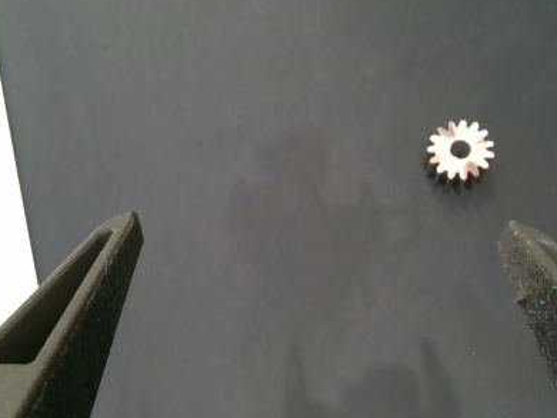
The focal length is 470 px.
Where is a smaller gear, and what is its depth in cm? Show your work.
Pixel: (462, 146)
Endpoints: (427, 150), (490, 150)
Size in the image = 490 - 427 = 63 px
True size: about 4.8 cm
Depth = focal length * true size / size in the image = 470 * 4.8 / 63 = 35.8 cm
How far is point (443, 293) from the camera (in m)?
0.374
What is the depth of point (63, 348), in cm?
8.0
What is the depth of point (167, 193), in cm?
43.7
